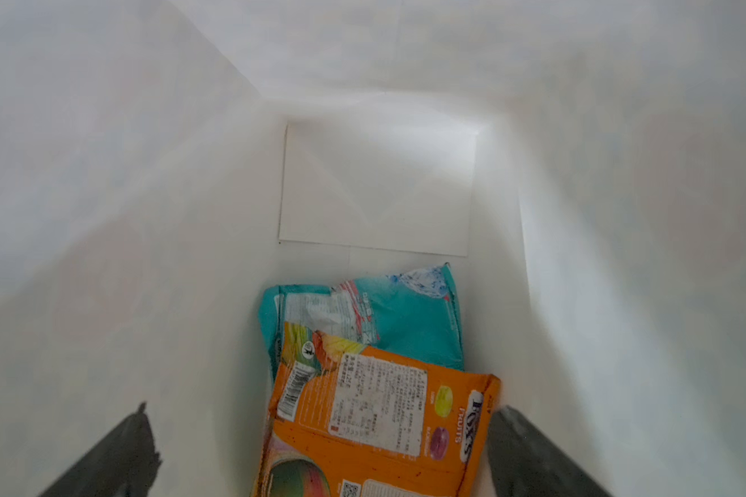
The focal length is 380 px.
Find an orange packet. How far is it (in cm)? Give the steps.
Pixel: (374, 441)
Opposite edges: (266, 424), (476, 467)
Size in the image = √((476 − 266)² + (467 − 424)²) = 214 px
True size ≈ 13.9 cm
Depth = focal length × true size / size in the image = 380 × 13.9 / 214 = 24.7 cm
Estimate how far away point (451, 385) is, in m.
0.255
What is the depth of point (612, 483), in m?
0.179
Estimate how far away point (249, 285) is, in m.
0.270
